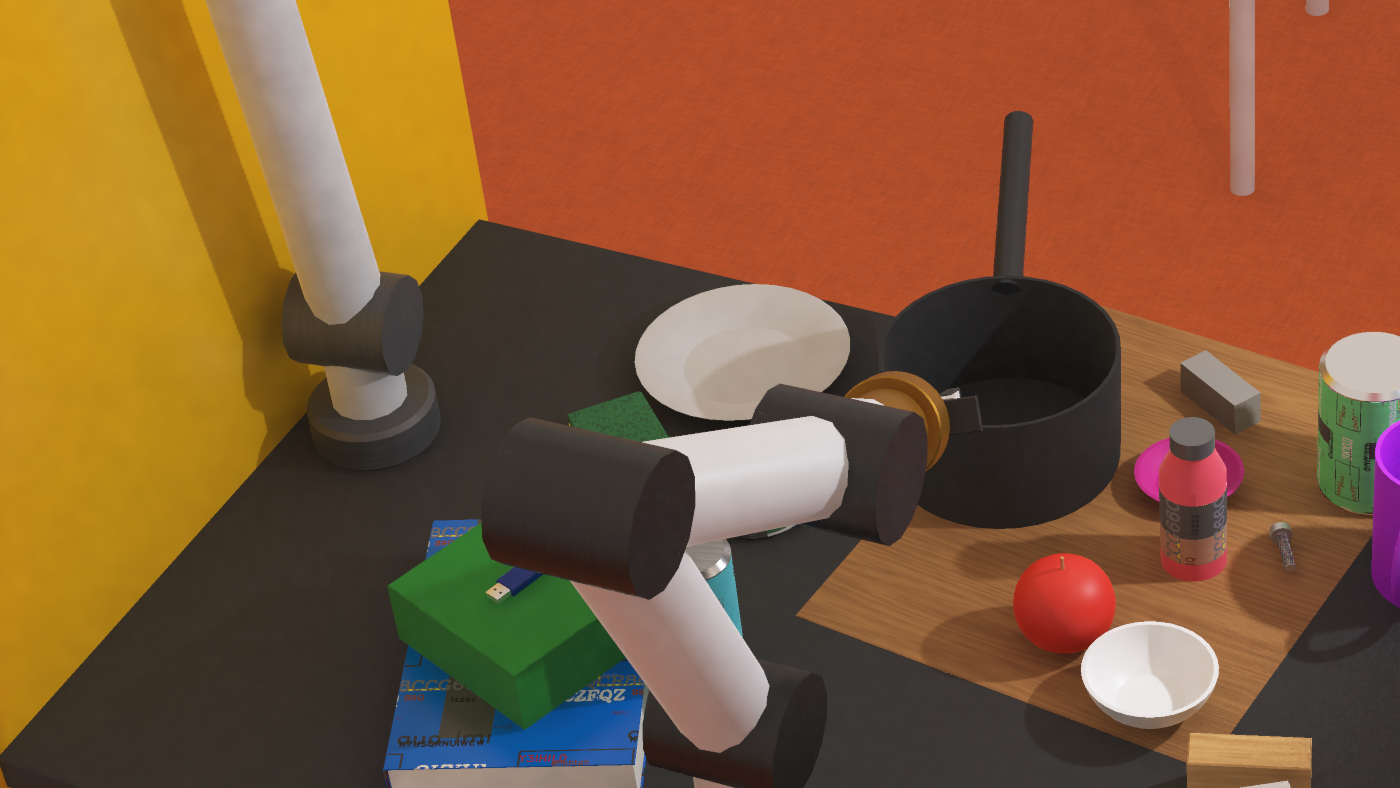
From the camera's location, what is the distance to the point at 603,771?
6.991ft

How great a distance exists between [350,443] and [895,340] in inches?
16.01

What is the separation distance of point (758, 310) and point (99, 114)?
0.568 metres

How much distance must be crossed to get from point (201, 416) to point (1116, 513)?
2.153ft

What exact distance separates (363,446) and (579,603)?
0.311 meters

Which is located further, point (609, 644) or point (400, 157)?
point (400, 157)

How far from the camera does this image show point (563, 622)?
215.8cm

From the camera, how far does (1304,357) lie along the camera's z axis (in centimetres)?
353.0

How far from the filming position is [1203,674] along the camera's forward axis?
215.4 centimetres

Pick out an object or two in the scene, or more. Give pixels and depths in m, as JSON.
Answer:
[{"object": "plug", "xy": [511, 584], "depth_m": 2.180}, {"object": "plate", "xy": [740, 349], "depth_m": 2.490}]

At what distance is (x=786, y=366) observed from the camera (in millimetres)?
2469

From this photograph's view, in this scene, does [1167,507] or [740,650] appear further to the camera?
[1167,507]

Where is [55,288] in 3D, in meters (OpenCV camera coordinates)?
(-0.426, -0.070, 2.179)

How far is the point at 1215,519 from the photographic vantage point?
2.217 metres

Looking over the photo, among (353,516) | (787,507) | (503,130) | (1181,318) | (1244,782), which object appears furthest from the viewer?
(503,130)

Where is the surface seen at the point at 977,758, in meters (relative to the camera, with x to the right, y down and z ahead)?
(0.180, 0.237, 2.142)

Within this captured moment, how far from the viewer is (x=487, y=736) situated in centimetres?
215.5

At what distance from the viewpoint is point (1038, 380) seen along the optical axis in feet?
7.954
